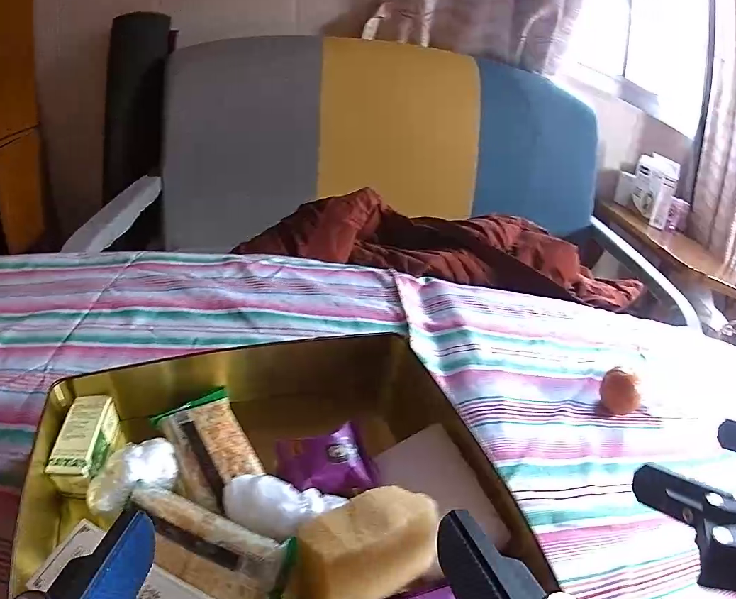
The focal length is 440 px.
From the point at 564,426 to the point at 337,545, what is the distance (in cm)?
27.0

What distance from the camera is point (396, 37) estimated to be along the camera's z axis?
1.085 meters

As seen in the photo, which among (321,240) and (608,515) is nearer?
(608,515)

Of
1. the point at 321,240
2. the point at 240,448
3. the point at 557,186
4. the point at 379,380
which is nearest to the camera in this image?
the point at 240,448

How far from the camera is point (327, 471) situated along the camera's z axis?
0.253 m

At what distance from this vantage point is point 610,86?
1.252 metres

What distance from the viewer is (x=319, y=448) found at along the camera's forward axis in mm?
263

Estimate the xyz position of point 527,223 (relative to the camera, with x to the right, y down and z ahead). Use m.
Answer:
(0.300, -0.152, 0.776)

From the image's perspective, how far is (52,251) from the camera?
113.4 centimetres

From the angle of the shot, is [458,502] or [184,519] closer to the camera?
[184,519]

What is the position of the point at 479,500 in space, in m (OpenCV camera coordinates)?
(0.070, 0.114, 0.233)

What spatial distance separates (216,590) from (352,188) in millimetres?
944

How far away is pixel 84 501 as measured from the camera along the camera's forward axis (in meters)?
0.221

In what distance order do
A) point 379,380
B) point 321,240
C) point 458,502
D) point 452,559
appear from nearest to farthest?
point 452,559 → point 458,502 → point 379,380 → point 321,240

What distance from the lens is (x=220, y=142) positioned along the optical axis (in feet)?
3.135

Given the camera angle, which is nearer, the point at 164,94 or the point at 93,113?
the point at 164,94

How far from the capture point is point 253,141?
96.4 centimetres

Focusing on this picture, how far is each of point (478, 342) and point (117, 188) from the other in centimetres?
101.2

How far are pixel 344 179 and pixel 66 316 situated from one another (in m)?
0.731

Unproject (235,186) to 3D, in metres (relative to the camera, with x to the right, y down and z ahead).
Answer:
(-0.303, -0.280, 0.991)

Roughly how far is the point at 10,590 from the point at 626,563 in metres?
0.392

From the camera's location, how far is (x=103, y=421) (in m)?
0.256

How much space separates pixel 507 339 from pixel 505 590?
41.5 centimetres
